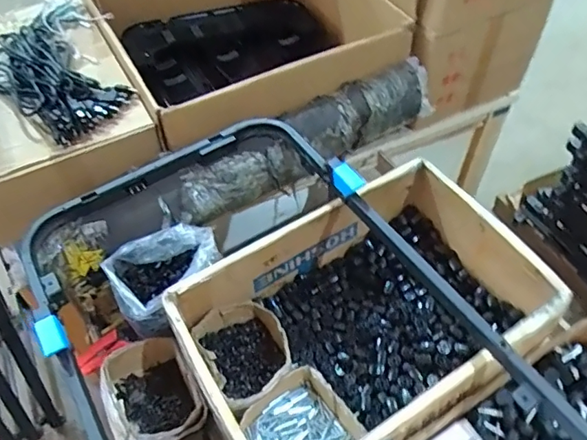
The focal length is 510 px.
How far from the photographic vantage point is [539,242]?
5.627 feet

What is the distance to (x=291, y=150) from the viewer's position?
37.32 inches

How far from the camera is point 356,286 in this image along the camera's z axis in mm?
939

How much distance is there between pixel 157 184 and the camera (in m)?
0.89

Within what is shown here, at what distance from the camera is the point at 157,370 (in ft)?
2.99

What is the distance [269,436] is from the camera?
2.535 feet

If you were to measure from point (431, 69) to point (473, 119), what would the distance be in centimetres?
28.2

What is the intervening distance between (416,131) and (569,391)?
673mm

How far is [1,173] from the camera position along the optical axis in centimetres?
86.2

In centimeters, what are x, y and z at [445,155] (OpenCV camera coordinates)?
(42.5, -18.0, 143.2)

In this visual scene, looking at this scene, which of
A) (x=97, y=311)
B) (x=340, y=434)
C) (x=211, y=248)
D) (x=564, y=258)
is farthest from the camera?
(x=564, y=258)

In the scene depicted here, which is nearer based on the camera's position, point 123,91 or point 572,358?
point 572,358

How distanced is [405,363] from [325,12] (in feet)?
2.70

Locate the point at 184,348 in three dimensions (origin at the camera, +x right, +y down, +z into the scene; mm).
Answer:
(-156, 183, 728)

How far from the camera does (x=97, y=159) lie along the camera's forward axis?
35.16 inches

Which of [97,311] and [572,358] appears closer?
[572,358]

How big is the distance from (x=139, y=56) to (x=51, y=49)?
0.18m

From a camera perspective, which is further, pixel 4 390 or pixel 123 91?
pixel 4 390

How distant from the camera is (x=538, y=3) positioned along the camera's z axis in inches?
43.33

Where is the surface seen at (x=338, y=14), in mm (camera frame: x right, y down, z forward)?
(112, -506, 1257)

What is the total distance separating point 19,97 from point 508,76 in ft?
3.55

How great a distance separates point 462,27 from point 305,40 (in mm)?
453

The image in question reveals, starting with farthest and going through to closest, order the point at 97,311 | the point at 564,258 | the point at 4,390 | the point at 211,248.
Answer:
the point at 564,258, the point at 4,390, the point at 97,311, the point at 211,248
